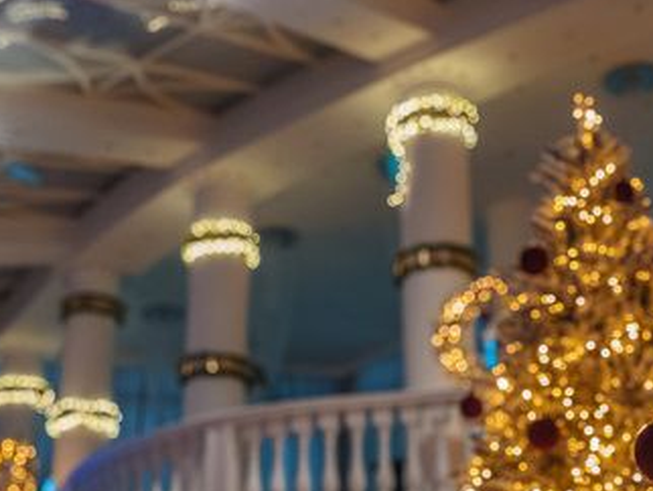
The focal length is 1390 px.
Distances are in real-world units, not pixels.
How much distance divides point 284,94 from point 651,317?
21.9ft

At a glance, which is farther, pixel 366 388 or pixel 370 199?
pixel 366 388

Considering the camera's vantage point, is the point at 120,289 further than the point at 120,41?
Yes

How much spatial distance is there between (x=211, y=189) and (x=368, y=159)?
1365 millimetres

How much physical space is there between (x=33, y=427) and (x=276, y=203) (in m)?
4.02

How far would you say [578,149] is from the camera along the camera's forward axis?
5316mm

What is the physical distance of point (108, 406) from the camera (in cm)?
1290

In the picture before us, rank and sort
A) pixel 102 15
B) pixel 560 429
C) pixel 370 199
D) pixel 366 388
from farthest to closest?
pixel 366 388 > pixel 370 199 > pixel 102 15 > pixel 560 429

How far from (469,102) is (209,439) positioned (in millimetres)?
4028

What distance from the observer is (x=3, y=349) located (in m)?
14.9

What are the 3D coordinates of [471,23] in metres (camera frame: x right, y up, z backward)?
(1.05, 1.61, -10.17)

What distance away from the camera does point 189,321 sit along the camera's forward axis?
11610mm

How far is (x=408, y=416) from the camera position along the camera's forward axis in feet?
24.0

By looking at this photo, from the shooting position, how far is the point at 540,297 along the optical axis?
5.04m

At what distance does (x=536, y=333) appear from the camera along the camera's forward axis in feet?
16.3

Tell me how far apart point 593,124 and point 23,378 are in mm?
10432

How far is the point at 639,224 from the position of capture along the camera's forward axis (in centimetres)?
510

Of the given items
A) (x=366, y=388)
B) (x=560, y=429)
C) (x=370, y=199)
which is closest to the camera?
(x=560, y=429)

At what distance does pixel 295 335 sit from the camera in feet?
52.3

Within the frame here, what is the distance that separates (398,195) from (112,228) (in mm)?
3418

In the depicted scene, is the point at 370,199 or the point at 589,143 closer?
the point at 589,143

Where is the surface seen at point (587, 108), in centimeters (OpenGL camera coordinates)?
(101, 53, -542)

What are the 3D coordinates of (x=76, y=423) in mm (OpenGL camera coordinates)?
(-2287, -1623, -12746)
